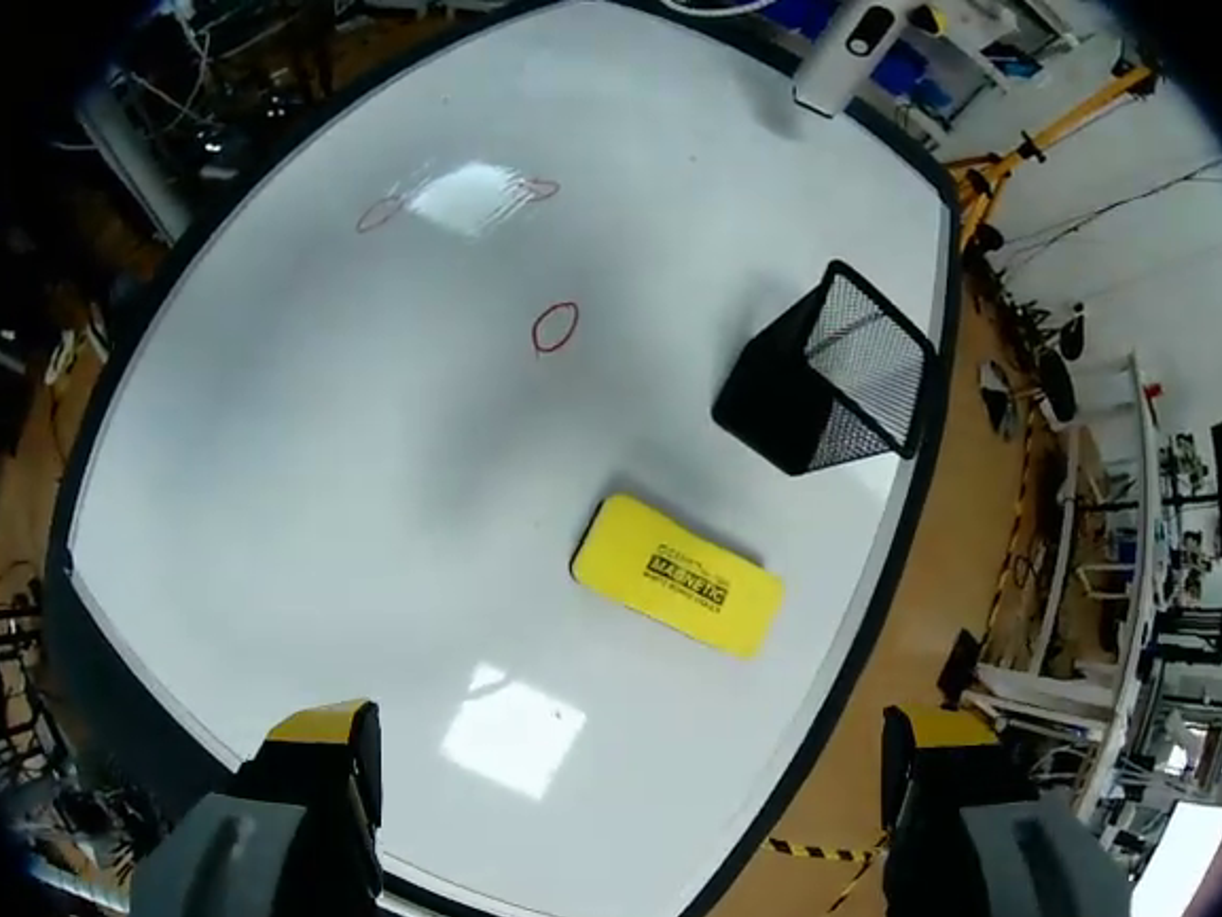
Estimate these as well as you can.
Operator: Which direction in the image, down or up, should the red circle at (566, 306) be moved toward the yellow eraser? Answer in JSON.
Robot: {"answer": "down"}
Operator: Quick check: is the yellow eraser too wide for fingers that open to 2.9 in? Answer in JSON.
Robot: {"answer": false}
